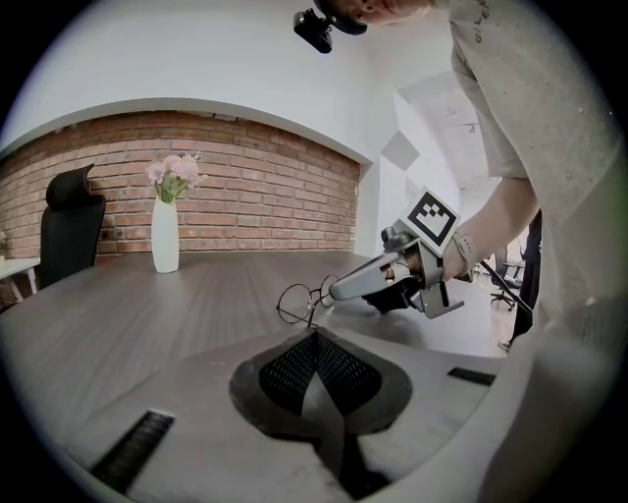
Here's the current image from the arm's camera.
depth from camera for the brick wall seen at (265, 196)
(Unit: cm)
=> About 73.6cm.
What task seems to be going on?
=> Picking up eyeglasses with a gripper
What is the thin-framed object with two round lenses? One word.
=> Glasses
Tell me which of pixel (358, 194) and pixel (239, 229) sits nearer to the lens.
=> Pixel (239, 229) is nearer.
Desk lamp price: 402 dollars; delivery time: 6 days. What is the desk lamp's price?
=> 402 dollars
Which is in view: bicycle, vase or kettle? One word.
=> Vase
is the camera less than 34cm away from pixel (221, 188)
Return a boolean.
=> False
